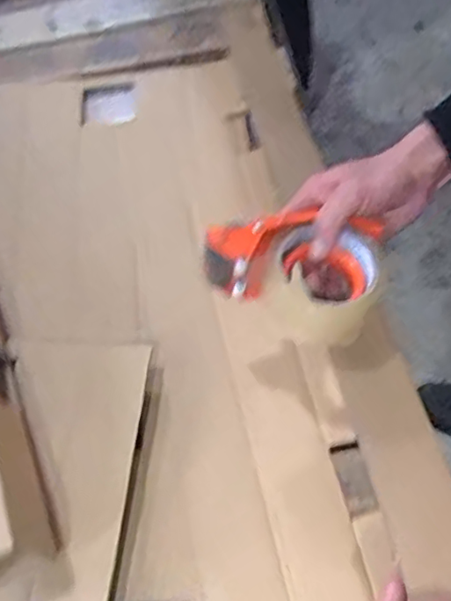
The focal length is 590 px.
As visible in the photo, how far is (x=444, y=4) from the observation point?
5.640ft

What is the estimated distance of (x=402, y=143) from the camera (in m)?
0.475

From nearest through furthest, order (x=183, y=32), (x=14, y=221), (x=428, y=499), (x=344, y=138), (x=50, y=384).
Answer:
(x=428, y=499), (x=50, y=384), (x=14, y=221), (x=183, y=32), (x=344, y=138)

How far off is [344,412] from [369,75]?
4.123 ft

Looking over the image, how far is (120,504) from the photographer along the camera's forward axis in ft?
1.809

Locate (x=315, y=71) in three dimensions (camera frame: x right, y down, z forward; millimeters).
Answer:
(224, -563, 1537)

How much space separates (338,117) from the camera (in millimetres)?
1567

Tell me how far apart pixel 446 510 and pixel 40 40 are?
86.7 cm

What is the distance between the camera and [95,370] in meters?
0.620

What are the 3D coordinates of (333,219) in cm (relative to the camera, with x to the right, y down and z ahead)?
(8.6, -6.3, 47.7)

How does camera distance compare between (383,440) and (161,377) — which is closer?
(383,440)

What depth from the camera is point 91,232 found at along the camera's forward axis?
0.836 metres

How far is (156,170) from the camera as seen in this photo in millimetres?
871

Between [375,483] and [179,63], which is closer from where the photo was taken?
[375,483]

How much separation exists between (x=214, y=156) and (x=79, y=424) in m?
0.465

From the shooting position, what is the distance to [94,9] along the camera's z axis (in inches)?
37.62

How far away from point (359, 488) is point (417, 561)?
0.294ft

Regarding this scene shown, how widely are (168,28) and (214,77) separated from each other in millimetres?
109

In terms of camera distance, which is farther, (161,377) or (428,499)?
(161,377)

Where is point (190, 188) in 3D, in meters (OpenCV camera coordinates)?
(-0.052, -0.161, 0.888)

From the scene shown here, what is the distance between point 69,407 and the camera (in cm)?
60.1

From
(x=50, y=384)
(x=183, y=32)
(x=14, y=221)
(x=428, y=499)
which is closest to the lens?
(x=428, y=499)

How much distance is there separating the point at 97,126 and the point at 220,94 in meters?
0.186
